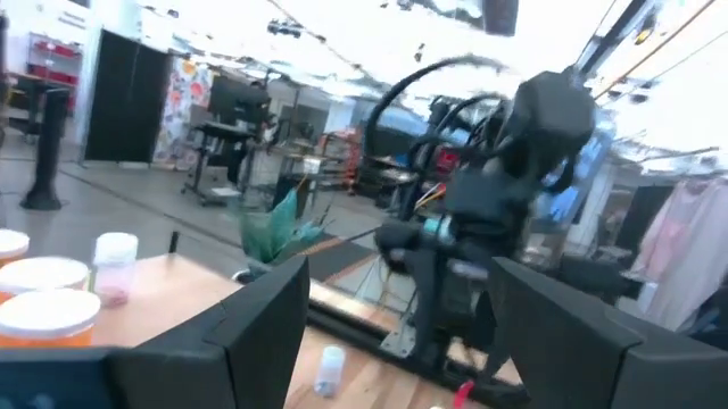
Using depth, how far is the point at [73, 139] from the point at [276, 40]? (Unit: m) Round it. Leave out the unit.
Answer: 2.95
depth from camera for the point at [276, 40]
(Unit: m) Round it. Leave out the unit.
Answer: 5.24
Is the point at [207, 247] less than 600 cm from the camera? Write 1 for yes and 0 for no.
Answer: 1
